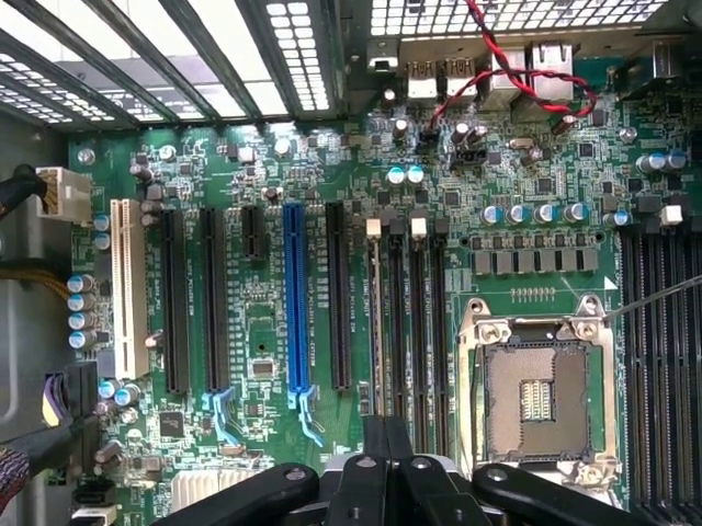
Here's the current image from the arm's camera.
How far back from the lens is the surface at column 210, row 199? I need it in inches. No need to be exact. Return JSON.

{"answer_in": 9}

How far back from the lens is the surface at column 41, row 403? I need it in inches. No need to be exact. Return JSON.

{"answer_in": 8}

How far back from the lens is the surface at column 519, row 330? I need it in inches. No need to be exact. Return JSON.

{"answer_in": 8}

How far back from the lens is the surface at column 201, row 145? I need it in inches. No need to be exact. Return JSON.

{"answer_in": 9}

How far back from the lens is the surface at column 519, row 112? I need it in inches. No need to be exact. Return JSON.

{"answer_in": 8}

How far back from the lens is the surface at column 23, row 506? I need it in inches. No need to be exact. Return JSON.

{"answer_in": 8}

